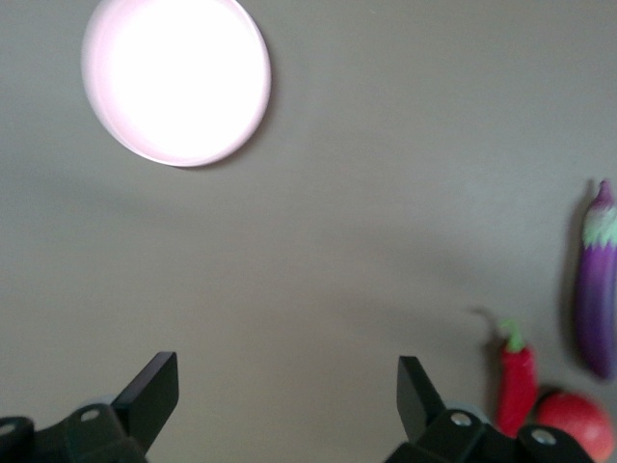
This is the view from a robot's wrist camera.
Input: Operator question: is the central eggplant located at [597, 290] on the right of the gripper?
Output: yes
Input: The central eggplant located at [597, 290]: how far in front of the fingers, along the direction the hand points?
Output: 27.3 centimetres
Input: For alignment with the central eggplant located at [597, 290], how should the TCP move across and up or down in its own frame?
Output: right 34.8 centimetres / down 2.7 centimetres
